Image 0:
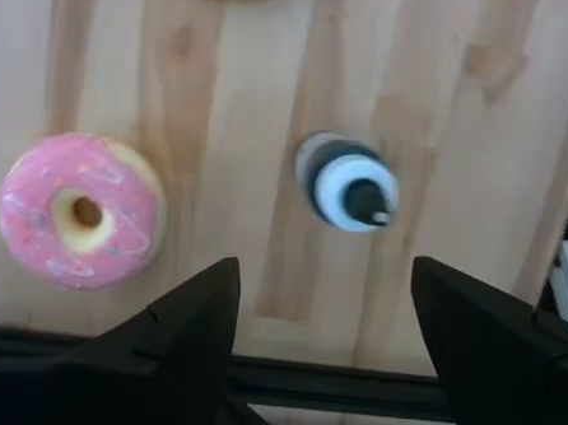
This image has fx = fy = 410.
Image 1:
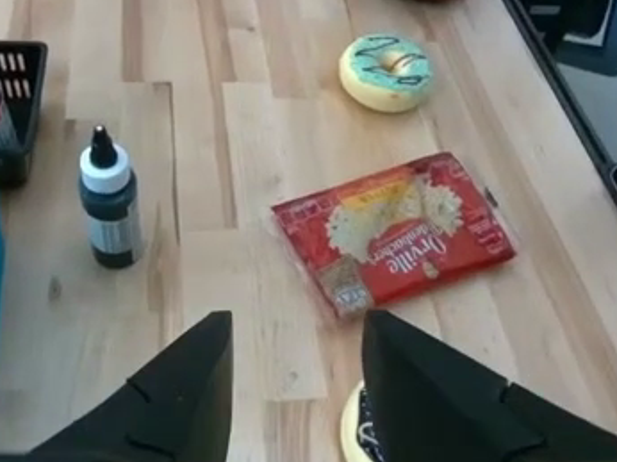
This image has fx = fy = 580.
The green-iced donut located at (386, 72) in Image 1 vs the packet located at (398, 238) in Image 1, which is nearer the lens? packet
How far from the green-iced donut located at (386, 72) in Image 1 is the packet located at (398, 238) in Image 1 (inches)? 6.5
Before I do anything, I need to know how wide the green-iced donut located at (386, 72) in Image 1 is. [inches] 3.2
